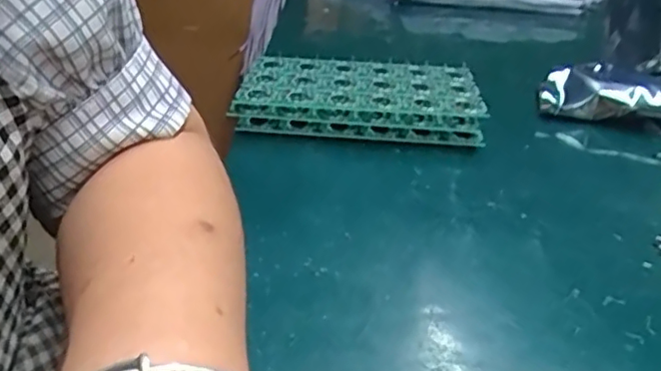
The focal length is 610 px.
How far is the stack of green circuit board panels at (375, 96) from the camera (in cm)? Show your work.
Edge pixels: (233, 96), (488, 112)
True size ≈ 22.3 cm
Size in pixels = √((488 - 233)² + (112 - 96)²) = 256 px
Depth = focal length × true size / size in pixels = 610 × 22.3 / 256 = 53.1 cm
